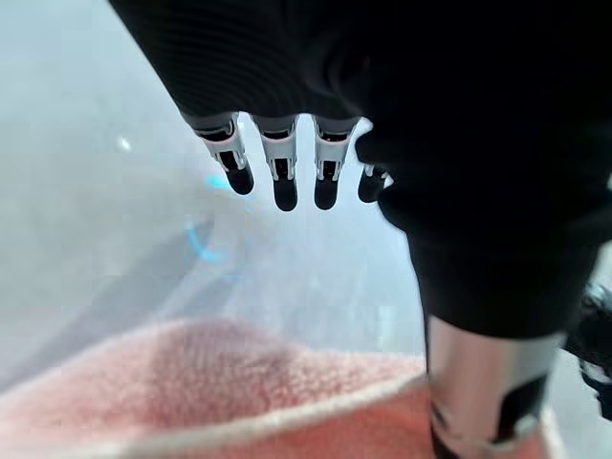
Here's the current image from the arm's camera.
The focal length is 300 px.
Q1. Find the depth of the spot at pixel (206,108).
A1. about 8.9 cm

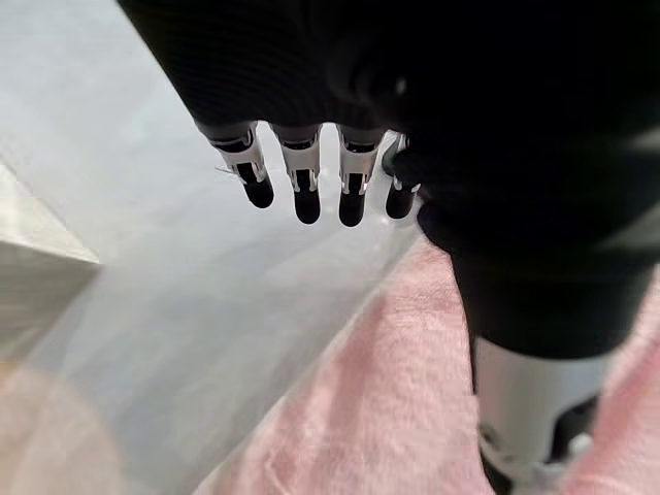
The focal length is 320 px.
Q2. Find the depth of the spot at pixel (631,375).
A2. about 18.9 cm

